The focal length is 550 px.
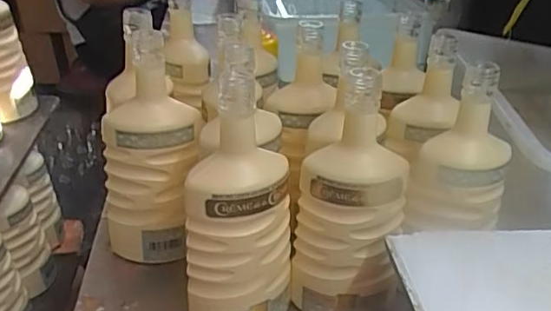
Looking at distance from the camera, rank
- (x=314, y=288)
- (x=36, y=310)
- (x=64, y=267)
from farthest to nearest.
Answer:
(x=64, y=267), (x=36, y=310), (x=314, y=288)

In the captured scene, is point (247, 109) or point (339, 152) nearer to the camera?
point (247, 109)

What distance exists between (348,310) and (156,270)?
0.736ft

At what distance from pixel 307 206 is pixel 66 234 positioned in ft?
2.285

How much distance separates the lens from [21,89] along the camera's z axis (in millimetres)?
870

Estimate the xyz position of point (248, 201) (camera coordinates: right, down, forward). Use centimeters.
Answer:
(-2.2, 4.0, 47.0)

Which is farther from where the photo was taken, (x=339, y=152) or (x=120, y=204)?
(x=120, y=204)

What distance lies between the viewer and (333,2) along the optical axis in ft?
4.203

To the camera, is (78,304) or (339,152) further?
(78,304)

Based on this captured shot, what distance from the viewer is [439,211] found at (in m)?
0.546

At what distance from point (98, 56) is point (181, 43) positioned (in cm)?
91.2

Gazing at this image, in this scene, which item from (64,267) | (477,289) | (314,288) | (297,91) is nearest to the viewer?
(477,289)

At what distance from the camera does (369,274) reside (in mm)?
535

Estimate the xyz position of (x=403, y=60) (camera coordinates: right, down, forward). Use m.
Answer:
(0.164, -0.120, 0.700)

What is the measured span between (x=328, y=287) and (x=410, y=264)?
0.340 feet

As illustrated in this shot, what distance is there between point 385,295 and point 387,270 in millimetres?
32

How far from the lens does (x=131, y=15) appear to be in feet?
1.889

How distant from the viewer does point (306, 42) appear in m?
0.595

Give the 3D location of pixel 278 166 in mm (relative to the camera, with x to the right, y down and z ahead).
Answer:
(4, 10, 496)

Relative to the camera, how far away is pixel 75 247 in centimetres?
106.3

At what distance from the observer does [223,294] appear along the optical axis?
1.667 feet

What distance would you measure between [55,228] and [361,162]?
724mm

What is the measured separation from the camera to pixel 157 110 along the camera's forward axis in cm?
55.8
